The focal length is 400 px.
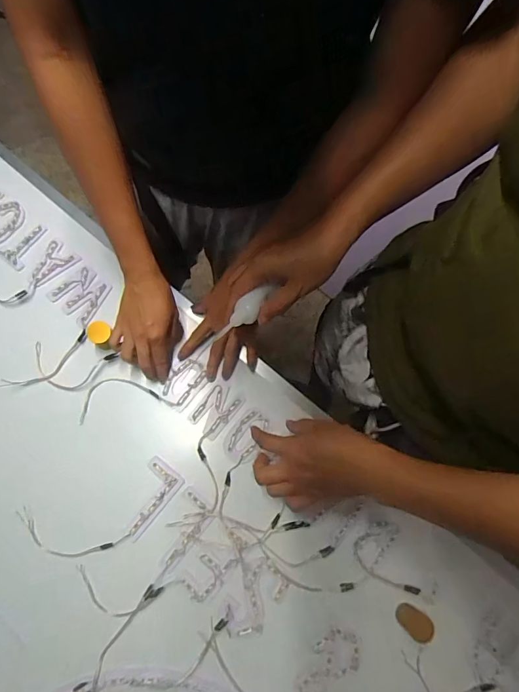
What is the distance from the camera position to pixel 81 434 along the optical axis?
0.57 meters

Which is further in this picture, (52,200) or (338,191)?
(52,200)

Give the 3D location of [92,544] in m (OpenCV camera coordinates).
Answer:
(-0.236, 0.279, 0.520)

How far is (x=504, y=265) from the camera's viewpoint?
318 millimetres

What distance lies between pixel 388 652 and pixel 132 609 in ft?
1.14

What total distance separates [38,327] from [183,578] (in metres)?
0.43

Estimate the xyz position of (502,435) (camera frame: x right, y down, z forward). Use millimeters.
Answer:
(223, 86, 385)

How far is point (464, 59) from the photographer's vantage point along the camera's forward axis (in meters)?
0.37

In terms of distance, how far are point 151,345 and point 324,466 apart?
0.909ft

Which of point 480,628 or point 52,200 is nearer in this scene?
point 480,628

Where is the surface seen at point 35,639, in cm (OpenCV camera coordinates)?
(-30.1, 39.2, 48.2)

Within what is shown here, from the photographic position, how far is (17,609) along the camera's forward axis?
489mm

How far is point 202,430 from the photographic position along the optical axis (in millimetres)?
572

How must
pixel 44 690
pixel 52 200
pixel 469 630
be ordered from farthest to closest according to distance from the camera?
pixel 52 200, pixel 469 630, pixel 44 690

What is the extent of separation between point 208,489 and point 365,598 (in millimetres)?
261

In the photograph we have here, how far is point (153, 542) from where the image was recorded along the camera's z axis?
52.6 centimetres

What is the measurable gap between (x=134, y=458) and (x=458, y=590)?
19.09 inches

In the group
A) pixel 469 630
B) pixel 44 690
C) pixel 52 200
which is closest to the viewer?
pixel 44 690

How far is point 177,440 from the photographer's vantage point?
56.7 cm

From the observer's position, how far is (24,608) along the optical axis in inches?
19.29

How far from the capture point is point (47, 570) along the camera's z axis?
1.674 ft

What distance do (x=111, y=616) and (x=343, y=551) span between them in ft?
1.07
